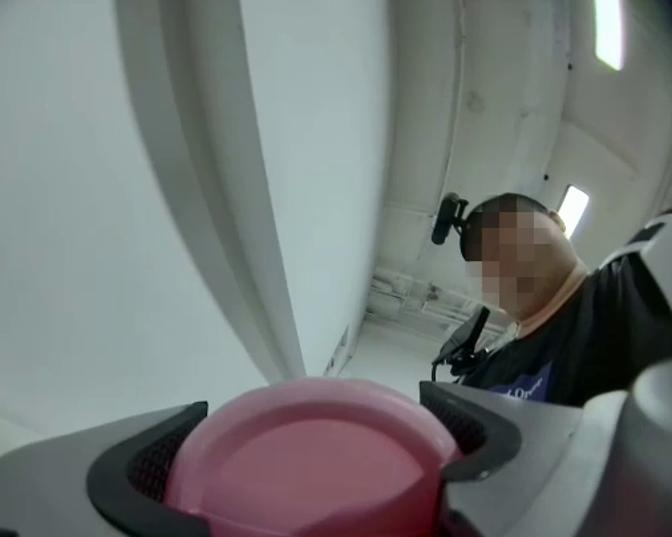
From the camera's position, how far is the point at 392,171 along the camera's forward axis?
70.83 inches

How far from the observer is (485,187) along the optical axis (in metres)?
1.700

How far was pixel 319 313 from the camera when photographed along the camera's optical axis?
977 millimetres

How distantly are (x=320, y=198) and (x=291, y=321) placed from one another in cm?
46.0

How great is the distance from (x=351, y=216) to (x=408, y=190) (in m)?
1.128

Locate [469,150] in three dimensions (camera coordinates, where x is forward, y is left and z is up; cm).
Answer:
(157.6, -123.2, 109.8)

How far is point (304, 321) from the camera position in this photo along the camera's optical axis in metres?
0.810

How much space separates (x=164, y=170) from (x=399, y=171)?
1.870 meters

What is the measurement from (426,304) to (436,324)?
0.545 meters

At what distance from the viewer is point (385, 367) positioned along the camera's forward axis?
8.104 feet

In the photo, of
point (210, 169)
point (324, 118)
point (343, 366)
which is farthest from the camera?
point (343, 366)

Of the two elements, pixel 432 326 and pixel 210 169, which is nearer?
pixel 210 169

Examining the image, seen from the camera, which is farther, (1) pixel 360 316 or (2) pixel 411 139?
(1) pixel 360 316

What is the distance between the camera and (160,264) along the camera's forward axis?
0.355 m

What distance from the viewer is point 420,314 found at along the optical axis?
8.866 feet

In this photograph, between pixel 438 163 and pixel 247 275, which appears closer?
pixel 247 275

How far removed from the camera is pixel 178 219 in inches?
14.93

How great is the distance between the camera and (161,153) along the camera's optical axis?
29.8 cm

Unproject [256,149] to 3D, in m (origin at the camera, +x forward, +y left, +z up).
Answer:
(0.359, 0.153, 0.246)

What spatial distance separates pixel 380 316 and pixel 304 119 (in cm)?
290.1

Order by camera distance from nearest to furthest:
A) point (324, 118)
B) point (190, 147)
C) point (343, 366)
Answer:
point (190, 147) < point (324, 118) < point (343, 366)

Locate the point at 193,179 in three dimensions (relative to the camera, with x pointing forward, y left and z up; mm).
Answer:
(390, 329, 221)

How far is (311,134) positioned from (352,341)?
230.9 centimetres
